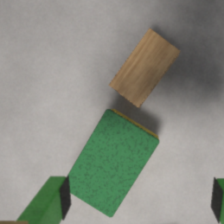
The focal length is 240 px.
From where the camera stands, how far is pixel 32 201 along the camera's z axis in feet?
0.353

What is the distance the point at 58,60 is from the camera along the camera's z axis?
0.260m

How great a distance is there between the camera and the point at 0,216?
0.274 meters

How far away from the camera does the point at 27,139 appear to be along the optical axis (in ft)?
0.876

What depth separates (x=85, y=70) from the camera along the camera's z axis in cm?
25.5

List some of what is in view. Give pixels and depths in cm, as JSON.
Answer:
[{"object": "block", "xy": [144, 68], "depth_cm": 22.0}, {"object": "sponge", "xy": [112, 162], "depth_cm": 21.6}]
